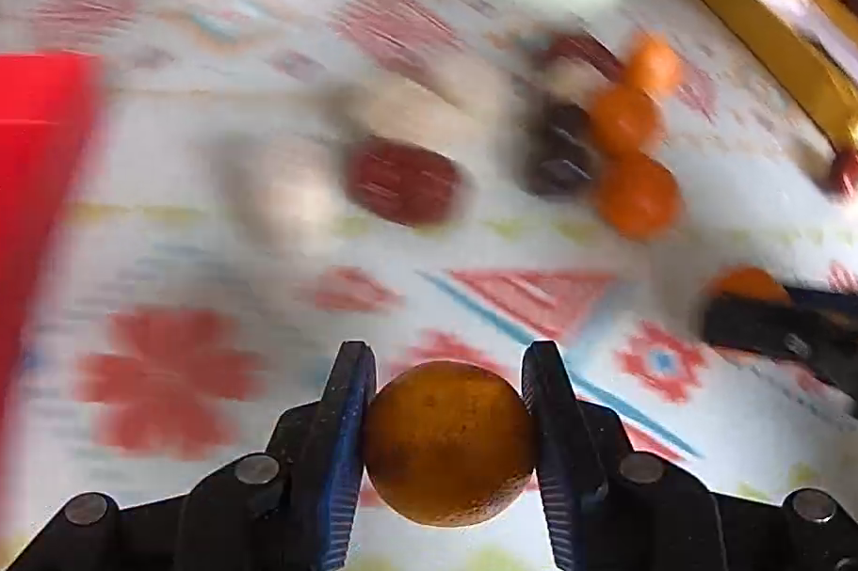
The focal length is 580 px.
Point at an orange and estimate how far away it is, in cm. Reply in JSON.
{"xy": [637, 195], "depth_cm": 21.7}
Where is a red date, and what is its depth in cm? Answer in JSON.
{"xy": [412, 186], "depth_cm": 19.5}
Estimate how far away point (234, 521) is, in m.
0.064
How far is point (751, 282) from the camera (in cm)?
19.2
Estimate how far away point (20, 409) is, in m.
0.125
